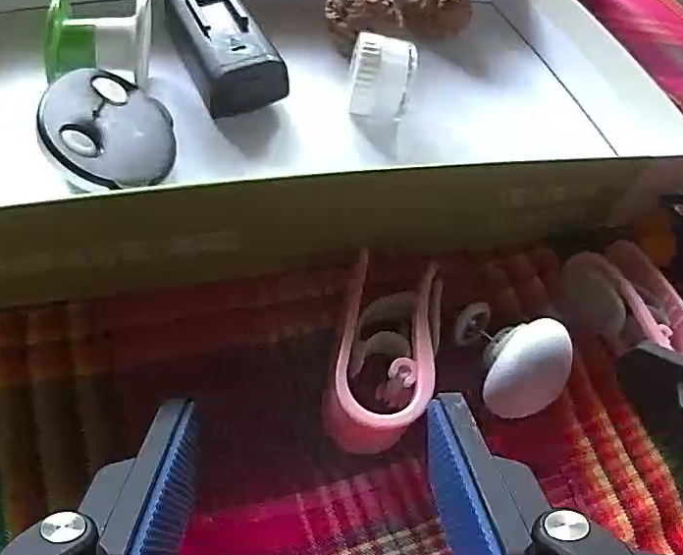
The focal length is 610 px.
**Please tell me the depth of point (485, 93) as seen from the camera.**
8.7 in

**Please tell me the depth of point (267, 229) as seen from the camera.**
5.3 in

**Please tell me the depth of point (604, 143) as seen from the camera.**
8.6 in

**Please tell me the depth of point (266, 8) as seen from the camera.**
8.8 in

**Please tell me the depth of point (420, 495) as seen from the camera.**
5.0 in

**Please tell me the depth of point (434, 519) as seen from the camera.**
4.9 in

